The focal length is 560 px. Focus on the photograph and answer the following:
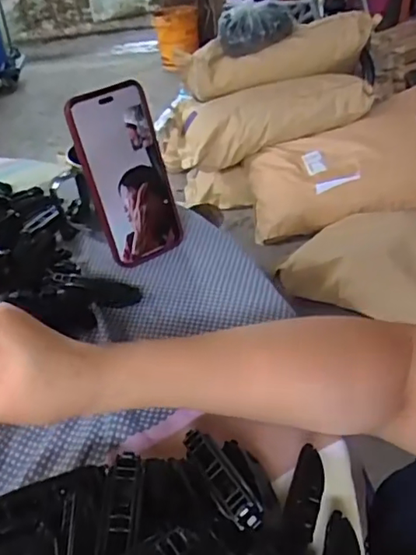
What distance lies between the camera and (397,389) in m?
0.35

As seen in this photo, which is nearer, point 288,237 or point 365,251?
point 365,251

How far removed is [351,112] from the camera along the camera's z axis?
1.98 meters

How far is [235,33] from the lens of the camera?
6.821 ft

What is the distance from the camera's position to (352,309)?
164.2 centimetres

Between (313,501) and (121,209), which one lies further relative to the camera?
(121,209)

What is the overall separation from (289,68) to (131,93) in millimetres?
1775

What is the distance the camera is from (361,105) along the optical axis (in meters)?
1.99

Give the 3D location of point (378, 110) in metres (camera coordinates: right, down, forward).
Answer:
(0.600, -0.586, 2.047)

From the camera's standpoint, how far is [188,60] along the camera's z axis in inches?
85.84

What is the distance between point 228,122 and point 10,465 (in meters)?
1.80

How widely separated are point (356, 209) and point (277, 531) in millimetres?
1836

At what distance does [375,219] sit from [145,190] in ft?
4.67

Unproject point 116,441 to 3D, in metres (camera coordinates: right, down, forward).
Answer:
(-0.061, 0.110, 0.364)

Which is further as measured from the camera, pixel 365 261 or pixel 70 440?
pixel 365 261

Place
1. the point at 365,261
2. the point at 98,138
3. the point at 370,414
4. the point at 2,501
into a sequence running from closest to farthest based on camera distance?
1. the point at 2,501
2. the point at 370,414
3. the point at 98,138
4. the point at 365,261

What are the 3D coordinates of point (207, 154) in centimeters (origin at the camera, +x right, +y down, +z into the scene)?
(-0.5, -44.1, 204.2)

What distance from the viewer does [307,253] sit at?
66.77 inches

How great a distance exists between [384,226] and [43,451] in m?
1.56

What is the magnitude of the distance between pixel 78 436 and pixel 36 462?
32 mm

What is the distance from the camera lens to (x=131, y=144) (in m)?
0.52

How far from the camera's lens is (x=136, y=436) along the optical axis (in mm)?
365

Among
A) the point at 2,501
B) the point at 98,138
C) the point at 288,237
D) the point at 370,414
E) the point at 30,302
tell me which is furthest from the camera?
the point at 288,237
